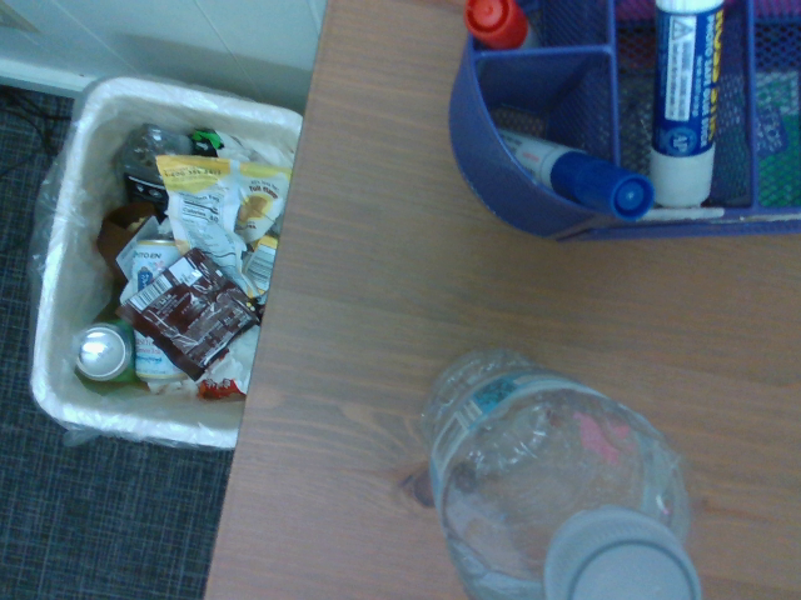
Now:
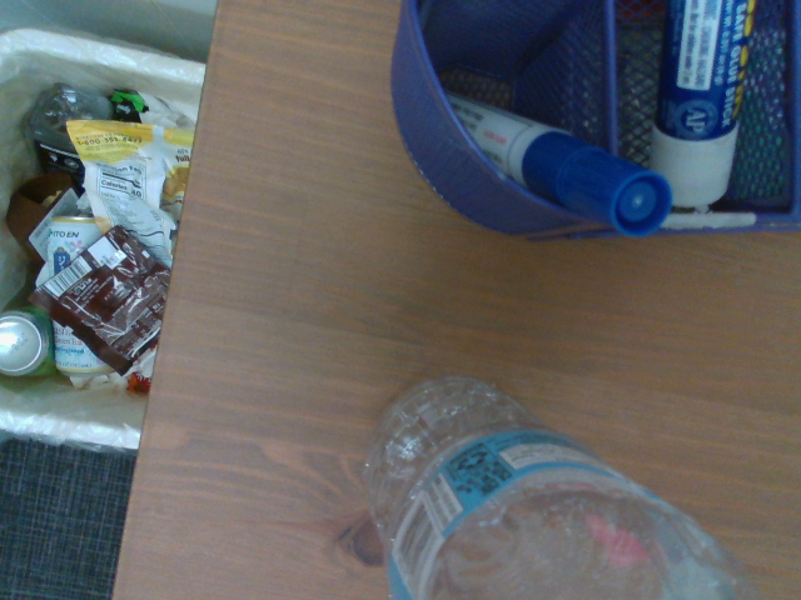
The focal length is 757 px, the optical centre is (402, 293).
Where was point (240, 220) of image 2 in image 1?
[328, 226]
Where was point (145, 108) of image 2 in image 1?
[221, 145]
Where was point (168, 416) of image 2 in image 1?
[268, 382]
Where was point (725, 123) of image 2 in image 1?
[702, 144]
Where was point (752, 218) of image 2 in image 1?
[722, 211]
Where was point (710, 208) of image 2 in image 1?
[696, 210]
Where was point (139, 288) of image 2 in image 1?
[212, 303]
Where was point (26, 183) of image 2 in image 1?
[114, 211]
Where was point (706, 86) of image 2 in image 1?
[686, 118]
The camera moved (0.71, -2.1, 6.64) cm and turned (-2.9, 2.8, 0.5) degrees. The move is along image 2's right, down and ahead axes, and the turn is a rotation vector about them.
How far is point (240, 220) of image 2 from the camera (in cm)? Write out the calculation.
Same point in image 1: (328, 226)
Lens distortion: small
Corrected for the turn = (328, 226) rotated by (2.9, -2.8, -0.5) degrees = (289, 187)
Shift in x = 289 - 240 = 49 px
Pixels from centre = 289 - 402 = -113 px
Depth = (focal length × move right - pixels from centre × move ahead) / shift = (757 × 0.71 - (-113) × 6.64) / 49 = (537.47 - (-750.32)) / 49 = 1287.79 / 49 = 26.3 cm
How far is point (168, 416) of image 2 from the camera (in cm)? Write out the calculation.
Same point in image 1: (268, 382)
Lens distortion: small
Corrected for the turn = (268, 382) rotated by (2.9, -2.8, -0.5) degrees = (231, 345)
Shift in y = 345 - 416 = -71 px
Pixels from centre = 345 - 293 = 52 px
Depth = (focal length × move down - pixels from centre × move ahead) / shift = (757 × (-2.1) - 52 × 6.64) / (-71) = (-1589.7 - 345.28) / (-71) = -1934.98 / (-71) = 27.3 cm
